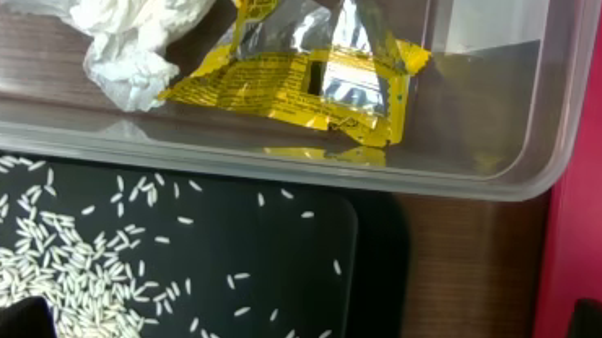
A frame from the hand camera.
Could you tell me how far apart the spot at (x=259, y=301) and the spot at (x=558, y=36) really are?
A) 2.4 inches B) 6.3 inches C) 3.9 inches
Answer: B
Can you tell if the spot at (x=344, y=304) is closer to the camera than the spot at (x=558, y=36)?
A) No B) Yes
Answer: A
Please give distance of the spot at (x=344, y=304) from the spot at (x=287, y=277).
A) 1.2 inches B) 4.0 inches C) 2.2 inches
Answer: A
Distance of the spot at (x=435, y=103) relative to the spot at (x=560, y=163)?
A) 2.2 inches B) 5.9 inches C) 3.6 inches D) 1.4 inches
Answer: C
Would you say the spot at (x=287, y=277) lies more than 7 inches from where the camera is?
A) Yes B) No
Answer: A
Camera distance of the spot at (x=236, y=264)?
A) 76.0 inches B) 18.6 inches C) 37.6 inches D) 9.2 inches
Answer: D
Camera-to-spot at (x=435, y=103) range?
A) 9.4 inches B) 3.5 inches C) 15.3 inches D) 5.7 inches
Answer: A
